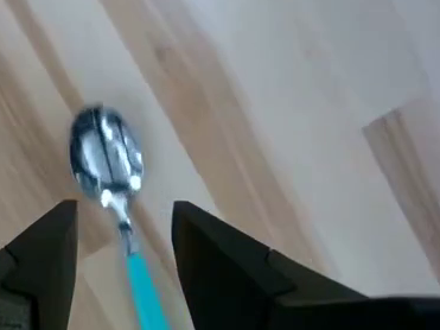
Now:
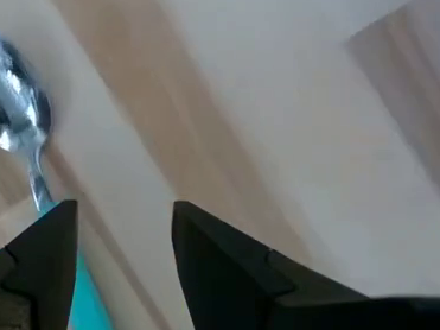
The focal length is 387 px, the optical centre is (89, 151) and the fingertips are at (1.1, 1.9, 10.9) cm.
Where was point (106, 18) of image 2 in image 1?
[190, 99]
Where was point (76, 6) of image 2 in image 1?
[166, 86]
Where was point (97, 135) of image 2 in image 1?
[177, 193]
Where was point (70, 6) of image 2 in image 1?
[161, 85]
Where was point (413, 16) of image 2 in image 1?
[405, 116]
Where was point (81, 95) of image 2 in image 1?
[166, 159]
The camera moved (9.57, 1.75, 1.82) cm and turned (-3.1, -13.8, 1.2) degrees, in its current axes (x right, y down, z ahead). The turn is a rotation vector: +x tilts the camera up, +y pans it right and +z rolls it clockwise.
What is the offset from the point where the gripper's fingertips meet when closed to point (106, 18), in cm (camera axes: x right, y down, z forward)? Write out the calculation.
Same point in image 1: (190, 99)
Lens distortion: small
Without the rotation = (190, 99) rotated by (3.1, 13.8, -1.2) degrees = (299, 68)
Parallax in x = 299 - 106 = 193 px
Pixels from centre = 299 - 89 = 210 px
Depth = (focal length · move right - pixels from centre · move ahead) / parallax = (387 · 9.57 - 210 · 1.82) / 193 = (3703.59 - 382.2) / 193 = 3321.39 / 193 = 17.2 cm
Right of the camera = (x - centre x) · depth / focal length = (106 - 89) · 17.2 / 387 = 0.8 cm
Down from the camera = (y - centre y) · depth / focal length = (18 - 151) · 17.2 / 387 = -5.9 cm
From the fingertips = (right, down, depth) - fingertips = (0.8, -5.9, 17.2) - (1.1, 1.9, 10.9) = (-0.3, -7.8, 6.3) cm
Between the fingers? no
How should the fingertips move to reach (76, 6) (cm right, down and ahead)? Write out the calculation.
Same point in image 1: (166, 86)
Lens distortion: small
Without the rotation = (166, 86) rotated by (3.1, 13.8, -1.2) degrees = (270, 55)
Parallax in x = 270 - 76 = 194 px
Pixels from centre = 270 - 89 = 181 px
Depth = (focal length · move right - pixels from centre · move ahead) / parallax = (387 · 9.57 - 181 · 1.82) / 194 = (3703.59 - 329.42) / 194 = 3374.17 / 194 = 17.4 cm
Right of the camera = (x - centre x) · depth / focal length = (76 - 89) · 17.4 / 387 = -0.6 cm
Down from the camera = (y - centre y) · depth / focal length = (6 - 151) · 17.4 / 387 = -6.5 cm
From the fingertips = (right, down, depth) - fingertips = (-0.6, -6.5, 17.4) - (1.1, 1.9, 10.9) = (-1.7, -8.4, 6.5) cm
Between the fingers? no
